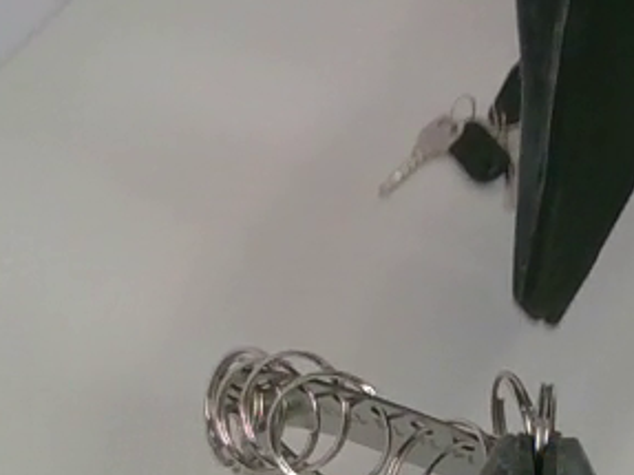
Could you figure out which of the black key at pixel (460,149) and the table at pixel (5,297) is farther away? Reply in plain English.
Answer:
The table is farther.
Could you figure out which of the point at (482,255) and the point at (303,74) is farther away? Reply in plain English.
Answer:
The point at (303,74) is farther.
Could you figure out which of the point at (336,32) and the point at (270,255) is farther away? Reply in plain English.
Answer:
The point at (336,32) is farther.
Could you figure out which of the point at (449,177) and the point at (104,246) is farther away? Reply in plain English.
Answer:
The point at (104,246) is farther.
What depth does the camera see the point at (467,354) at? Reply in plain English.
Answer:
About 393 millimetres from the camera.
